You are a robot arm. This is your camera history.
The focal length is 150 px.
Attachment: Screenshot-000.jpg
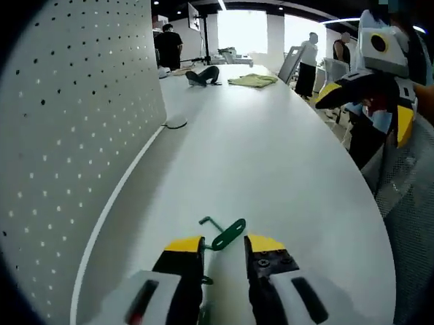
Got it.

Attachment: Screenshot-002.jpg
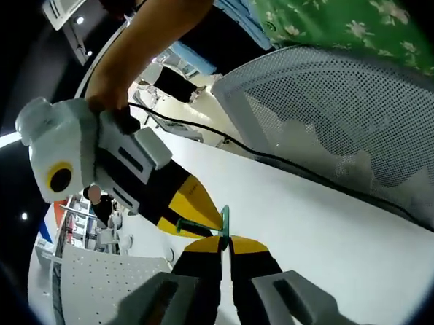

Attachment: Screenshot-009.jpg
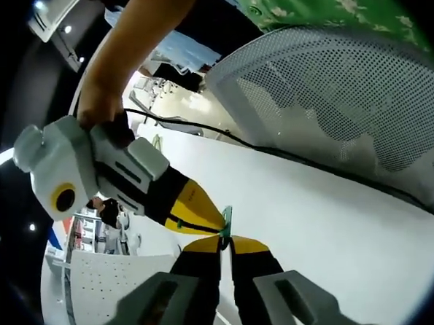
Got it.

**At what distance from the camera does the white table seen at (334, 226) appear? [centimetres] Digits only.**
16.4

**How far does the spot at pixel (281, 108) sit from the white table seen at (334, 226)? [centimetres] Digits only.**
19.5

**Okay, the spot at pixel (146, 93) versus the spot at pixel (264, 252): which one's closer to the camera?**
spot at pixel (264, 252)

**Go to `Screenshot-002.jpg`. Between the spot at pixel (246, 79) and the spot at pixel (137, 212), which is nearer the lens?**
spot at pixel (137, 212)

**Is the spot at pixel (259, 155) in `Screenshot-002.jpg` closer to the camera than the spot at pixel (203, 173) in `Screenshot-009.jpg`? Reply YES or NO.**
YES

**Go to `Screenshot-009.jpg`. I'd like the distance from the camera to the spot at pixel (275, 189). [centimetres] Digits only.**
26.1

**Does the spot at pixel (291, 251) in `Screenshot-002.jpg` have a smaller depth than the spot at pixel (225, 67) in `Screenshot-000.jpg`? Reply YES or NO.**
YES

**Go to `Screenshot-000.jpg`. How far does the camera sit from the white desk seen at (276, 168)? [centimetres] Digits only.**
22.7

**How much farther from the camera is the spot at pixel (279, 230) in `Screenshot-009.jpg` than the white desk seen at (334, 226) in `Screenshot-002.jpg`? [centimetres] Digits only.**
6.5

